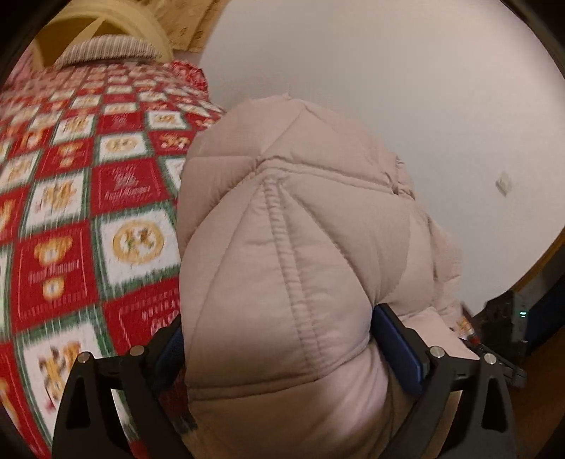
Question: Let me know the depth of point [195, 65]. [cm] Digits only.
Answer: 115.6

Question: Which one is more distant from the lens: point [174, 100] or point [317, 356]?
Answer: point [174, 100]

Question: Can you tell me whether point [368, 79] or point [364, 321] is closer to the camera?
Answer: point [364, 321]

Question: How far does point [269, 299] lie from the point of view of this shot? [cm] Digits only.
Answer: 7.3

